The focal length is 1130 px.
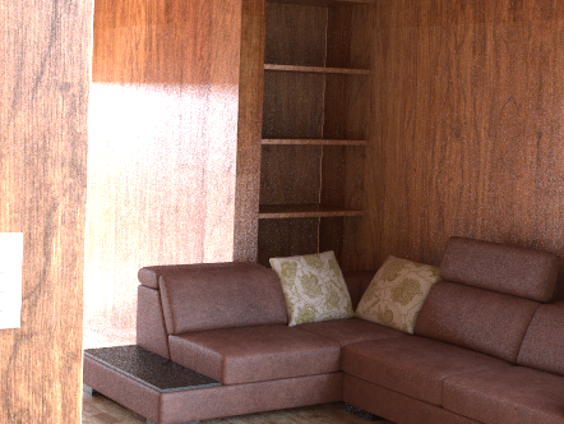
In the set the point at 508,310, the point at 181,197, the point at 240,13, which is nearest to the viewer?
the point at 508,310

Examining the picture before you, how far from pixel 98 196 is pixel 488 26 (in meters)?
2.74

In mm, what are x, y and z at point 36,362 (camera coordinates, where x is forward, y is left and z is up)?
(1505, 328, -200)

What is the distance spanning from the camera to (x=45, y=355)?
151 cm

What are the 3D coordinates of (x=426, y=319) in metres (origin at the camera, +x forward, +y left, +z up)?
(5.22, -0.65, -0.49)

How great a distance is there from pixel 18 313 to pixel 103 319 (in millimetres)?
5433

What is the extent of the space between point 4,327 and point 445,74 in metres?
4.38

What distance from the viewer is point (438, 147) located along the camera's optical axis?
223 inches

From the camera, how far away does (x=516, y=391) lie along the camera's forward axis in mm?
4290

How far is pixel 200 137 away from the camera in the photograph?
5917 mm

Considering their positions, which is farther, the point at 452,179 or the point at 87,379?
the point at 452,179

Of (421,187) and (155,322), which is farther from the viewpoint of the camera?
(421,187)

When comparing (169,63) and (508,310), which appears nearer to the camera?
(508,310)

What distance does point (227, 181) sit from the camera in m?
5.71

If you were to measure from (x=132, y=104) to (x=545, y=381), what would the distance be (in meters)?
3.10

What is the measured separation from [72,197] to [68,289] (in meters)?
0.12

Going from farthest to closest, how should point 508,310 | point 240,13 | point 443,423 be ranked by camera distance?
point 240,13 → point 508,310 → point 443,423

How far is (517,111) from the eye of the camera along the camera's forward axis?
5.23 metres

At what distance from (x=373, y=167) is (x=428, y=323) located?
1166 mm

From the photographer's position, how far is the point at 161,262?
630 centimetres

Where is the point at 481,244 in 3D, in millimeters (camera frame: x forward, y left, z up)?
(5151, -893, -143)

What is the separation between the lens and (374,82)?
238 inches

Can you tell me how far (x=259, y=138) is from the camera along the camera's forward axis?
570cm
